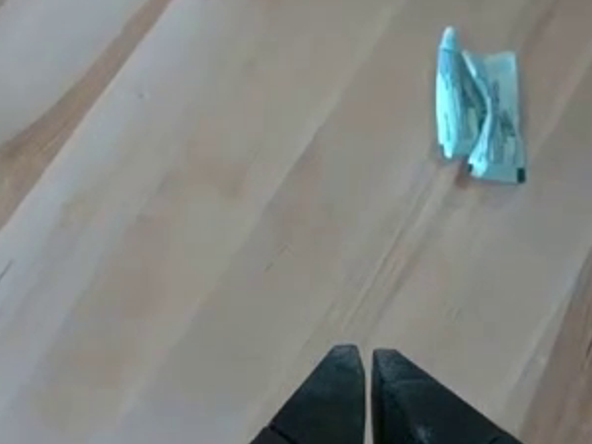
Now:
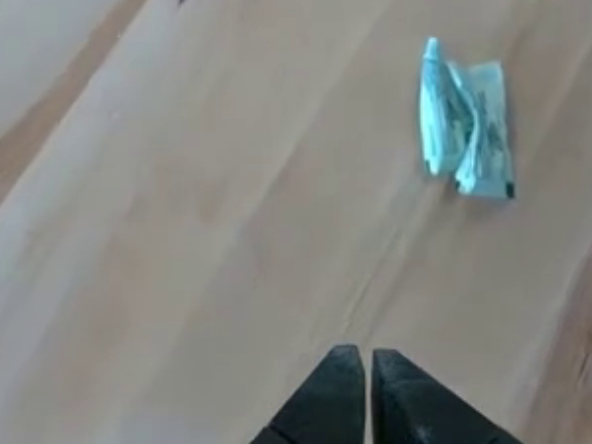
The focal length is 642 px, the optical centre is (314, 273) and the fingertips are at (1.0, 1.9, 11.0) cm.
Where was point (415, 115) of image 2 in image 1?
[431, 102]
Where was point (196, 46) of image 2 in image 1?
[224, 34]
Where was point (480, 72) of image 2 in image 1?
[495, 62]
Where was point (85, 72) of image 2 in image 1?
[119, 57]
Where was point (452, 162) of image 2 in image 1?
[466, 147]
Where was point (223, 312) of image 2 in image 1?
[244, 288]
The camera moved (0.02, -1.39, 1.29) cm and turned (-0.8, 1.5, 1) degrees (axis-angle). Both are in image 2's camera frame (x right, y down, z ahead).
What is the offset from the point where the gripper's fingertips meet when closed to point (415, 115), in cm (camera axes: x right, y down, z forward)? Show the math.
Same point in image 1: (431, 102)
Lens distortion: small
Corrected for the turn = (431, 102) rotated by (0.8, -1.5, -1) degrees = (411, 91)
Parallax in y = 91 - 115 = -24 px
Pixels from centre = 91 - 273 = -182 px
Depth = (focal length * move down - pixels from centre * move ahead) / parallax = (642 * (-1.39) - (-182) * 1.29) / (-24) = (-892.38 - (-234.78)) / (-24) = -657.6 / (-24) = 27.4 cm
Right of the camera = (x - centre x) * depth / focal length = (415 - 314) * 27.4 / 642 = 4.3 cm
Down from the camera = (y - centre y) * depth / focal length = (115 - 273) * 27.4 / 642 = -6.7 cm
Offset = (right, down, depth) - fingertips = (4.3, -6.7, 27.4) - (1.0, 1.9, 11.0) = (3.3, -8.6, 16.4) cm
Is that point where the fingertips would close? no
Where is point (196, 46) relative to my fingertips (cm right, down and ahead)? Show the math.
Same point in image 1: (224, 34)
Lens distortion: small
Corrected for the turn = (224, 34) rotated by (0.8, -1.5, -1) degrees = (202, 25)
Parallax in y = 25 - 46 = -21 px
Pixels from centre = 25 - 273 = -248 px
Depth = (focal length * move down - pixels from centre * move ahead) / parallax = (642 * (-1.39) - (-248) * 1.29) / (-21) = (-892.38 - (-319.92)) / (-21) = -572.46 / (-21) = 27.3 cm
Right of the camera = (x - centre x) * depth / focal length = (196 - 314) * 27.3 / 642 = -5.0 cm
Down from the camera = (y - centre y) * depth / focal length = (46 - 273) * 27.3 / 642 = -9.7 cm
Offset = (right, down, depth) - fingertips = (-5.0, -9.7, 27.3) - (1.0, 1.9, 11.0) = (-6.0, -11.6, 16.3) cm
Is that point where the fingertips would close? no
